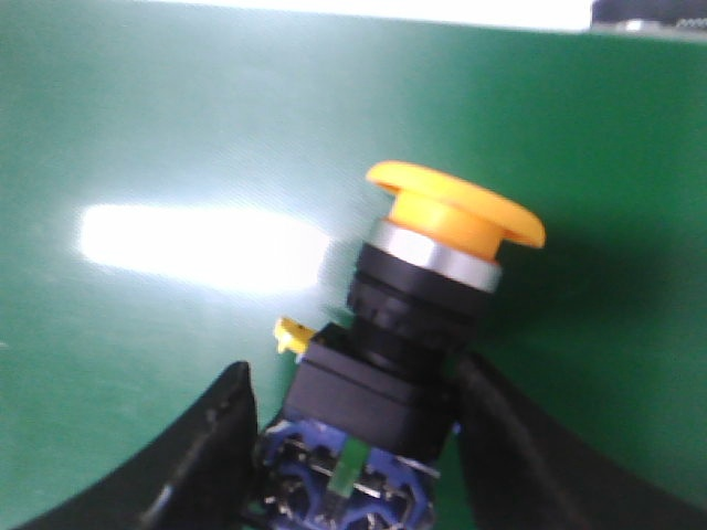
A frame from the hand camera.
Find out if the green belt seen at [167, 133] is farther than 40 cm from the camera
No.

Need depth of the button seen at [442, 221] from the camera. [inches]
4.2 in.

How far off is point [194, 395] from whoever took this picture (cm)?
15.1 cm.

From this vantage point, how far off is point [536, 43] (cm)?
14.5 cm.

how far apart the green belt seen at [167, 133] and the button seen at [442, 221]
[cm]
8.8 cm.

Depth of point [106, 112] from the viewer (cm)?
15.4 cm.

